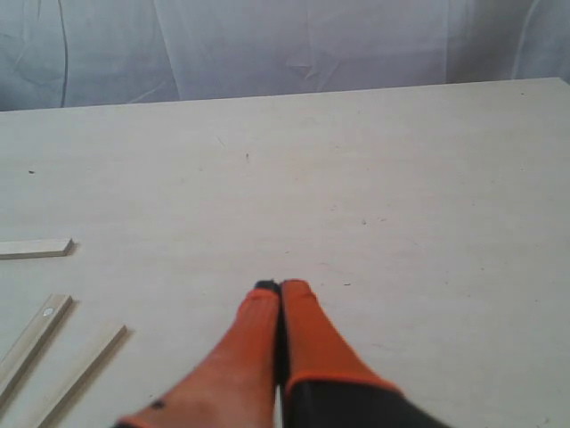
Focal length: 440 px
Input: My fingers vs the wooden stick @ 20,356: how far apart, left to right?
Output: 18.8 cm left
Input: What's the approach distance from the fingertips to the wooden stick @ 20,356?
Output: 16.1 cm
